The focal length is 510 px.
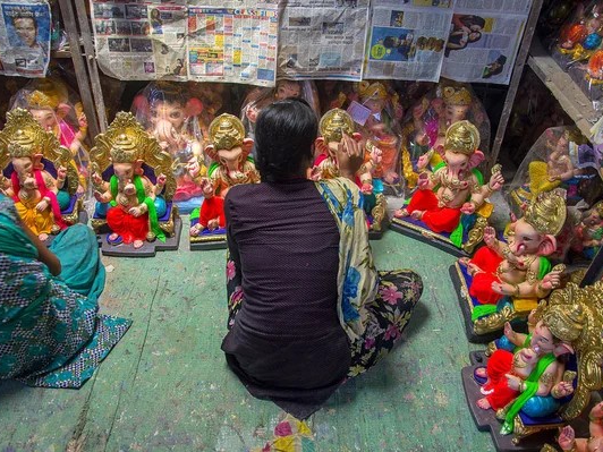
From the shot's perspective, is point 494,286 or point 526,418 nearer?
point 526,418

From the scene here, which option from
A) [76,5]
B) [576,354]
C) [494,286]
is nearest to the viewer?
[576,354]

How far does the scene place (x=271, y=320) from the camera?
2076 mm

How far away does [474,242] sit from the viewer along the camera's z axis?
3.30 m

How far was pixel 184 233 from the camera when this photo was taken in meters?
3.50

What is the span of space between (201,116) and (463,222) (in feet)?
6.74

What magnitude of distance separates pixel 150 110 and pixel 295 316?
235 centimetres

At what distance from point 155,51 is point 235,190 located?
72.8 inches

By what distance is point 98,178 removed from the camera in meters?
3.14

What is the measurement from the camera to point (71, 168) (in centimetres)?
328

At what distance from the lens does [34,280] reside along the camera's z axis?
6.83 feet

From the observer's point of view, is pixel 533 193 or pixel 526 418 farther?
pixel 533 193

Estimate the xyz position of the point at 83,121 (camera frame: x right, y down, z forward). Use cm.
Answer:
(-162, -78, 373)

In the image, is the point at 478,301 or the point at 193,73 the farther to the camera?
the point at 193,73

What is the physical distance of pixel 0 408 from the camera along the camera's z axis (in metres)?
2.39

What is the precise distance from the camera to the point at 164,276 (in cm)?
315

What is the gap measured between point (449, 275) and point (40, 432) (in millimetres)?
2416

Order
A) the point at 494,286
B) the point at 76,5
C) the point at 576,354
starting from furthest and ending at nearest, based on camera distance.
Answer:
the point at 76,5, the point at 494,286, the point at 576,354

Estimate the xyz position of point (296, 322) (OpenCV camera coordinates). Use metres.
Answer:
(-0.02, 0.39, 2.07)

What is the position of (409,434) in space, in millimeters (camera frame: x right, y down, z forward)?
(505, 975, 2384)

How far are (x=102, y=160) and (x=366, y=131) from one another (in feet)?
6.26

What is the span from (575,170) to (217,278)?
2.35 metres

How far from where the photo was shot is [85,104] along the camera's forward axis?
3654 millimetres
